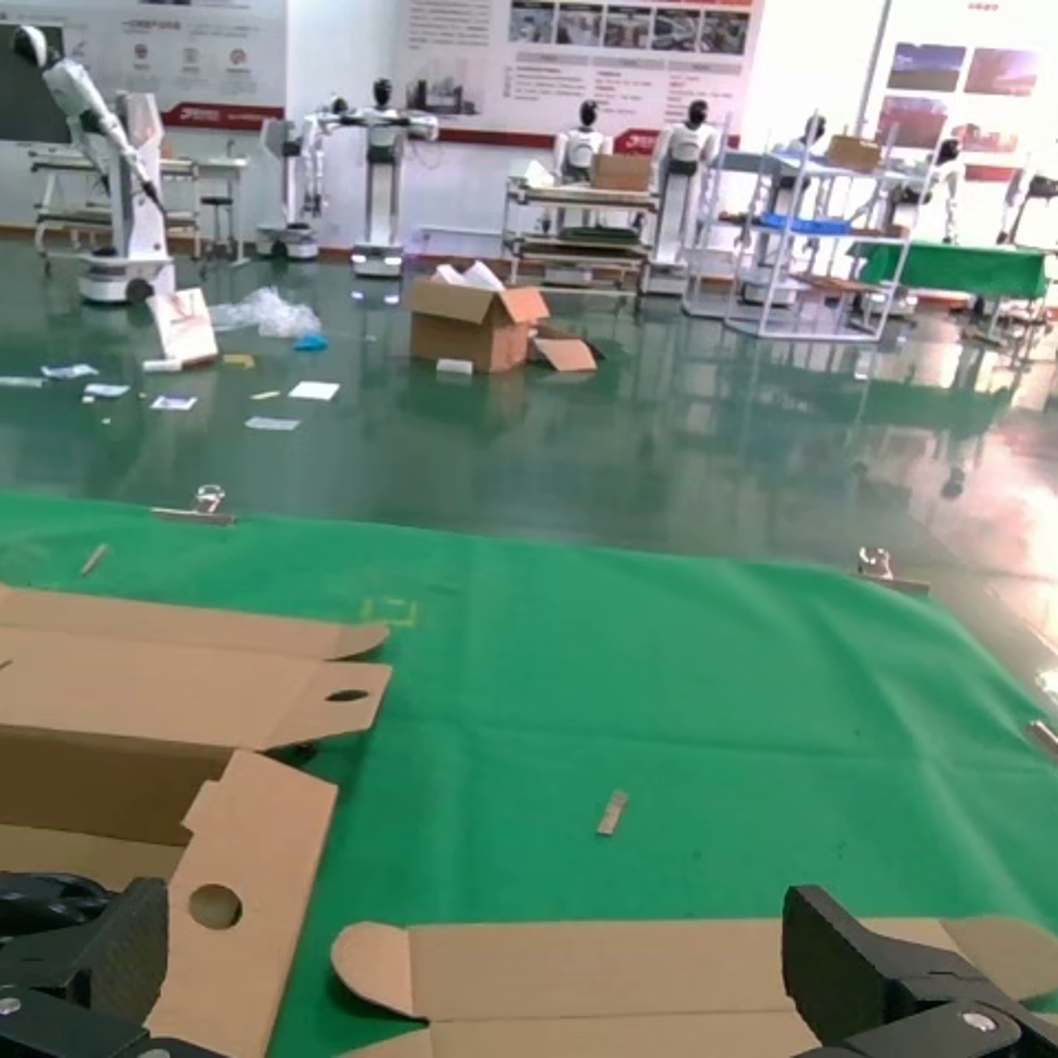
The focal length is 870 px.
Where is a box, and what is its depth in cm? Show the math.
Pixel: (470, 325)
Opposite edges: (413, 321), (529, 332)
Apparent size = √((529 - 413)² + (332 - 321)²) = 117 px
True size ≈ 56.1 cm
Distance = focal length × true size / apparent size = 870 × 56.1 / 117 = 417.2 cm
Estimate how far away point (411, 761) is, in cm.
48.3
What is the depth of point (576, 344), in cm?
426.6
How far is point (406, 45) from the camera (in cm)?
532.1
